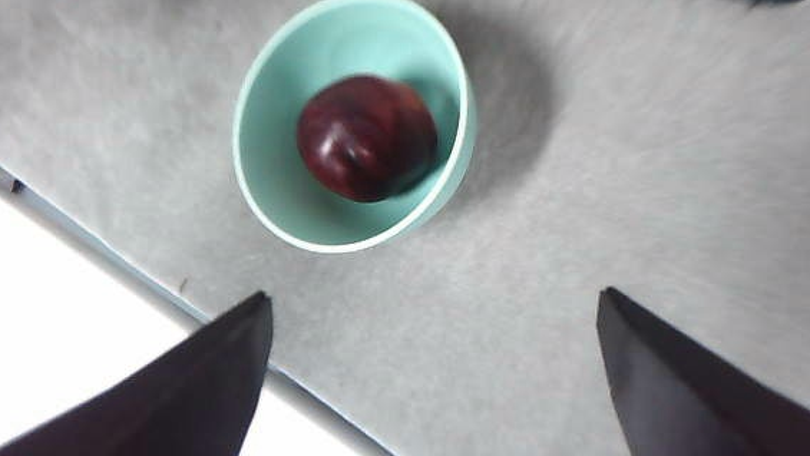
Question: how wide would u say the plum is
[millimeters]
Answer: around 62 mm

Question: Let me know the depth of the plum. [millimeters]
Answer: around 281 mm

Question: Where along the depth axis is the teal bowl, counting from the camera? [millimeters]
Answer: around 330 mm

